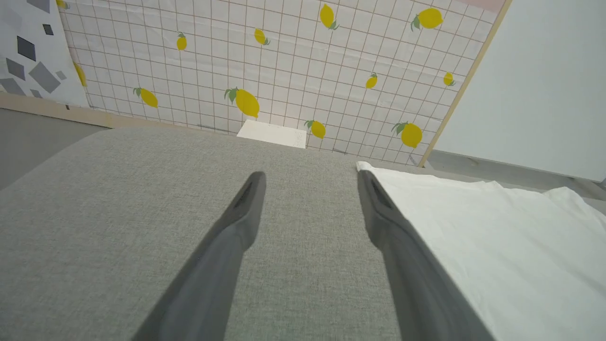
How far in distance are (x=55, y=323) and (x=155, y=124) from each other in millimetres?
883

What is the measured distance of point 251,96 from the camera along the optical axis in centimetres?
79.3

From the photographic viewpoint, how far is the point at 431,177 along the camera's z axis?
32.6cm

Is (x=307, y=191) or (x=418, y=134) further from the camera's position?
(x=418, y=134)

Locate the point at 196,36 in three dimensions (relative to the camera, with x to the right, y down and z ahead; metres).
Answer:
(-0.316, -0.379, 0.692)

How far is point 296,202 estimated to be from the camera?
9.42 inches

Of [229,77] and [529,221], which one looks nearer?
[529,221]

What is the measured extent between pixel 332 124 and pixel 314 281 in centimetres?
71.0

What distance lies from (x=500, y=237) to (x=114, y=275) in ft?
1.160

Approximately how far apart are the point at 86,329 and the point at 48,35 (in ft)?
3.336

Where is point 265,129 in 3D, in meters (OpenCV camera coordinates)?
(-0.126, -0.115, 0.813)

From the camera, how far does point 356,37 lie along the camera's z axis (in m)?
0.678

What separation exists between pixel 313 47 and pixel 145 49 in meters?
0.526

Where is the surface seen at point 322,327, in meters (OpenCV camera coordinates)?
(0.014, 0.105, 0.147)

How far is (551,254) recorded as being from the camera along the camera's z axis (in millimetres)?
231

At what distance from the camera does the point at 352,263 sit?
0.620 ft

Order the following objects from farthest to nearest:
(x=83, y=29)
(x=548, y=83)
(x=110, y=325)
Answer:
(x=548, y=83)
(x=83, y=29)
(x=110, y=325)

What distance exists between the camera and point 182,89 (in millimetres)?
791

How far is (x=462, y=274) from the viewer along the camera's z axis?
0.635 feet

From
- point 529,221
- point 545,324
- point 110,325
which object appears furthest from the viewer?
point 529,221

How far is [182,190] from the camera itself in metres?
0.231

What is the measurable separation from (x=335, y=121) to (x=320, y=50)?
238mm

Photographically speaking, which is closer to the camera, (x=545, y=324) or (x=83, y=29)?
(x=545, y=324)
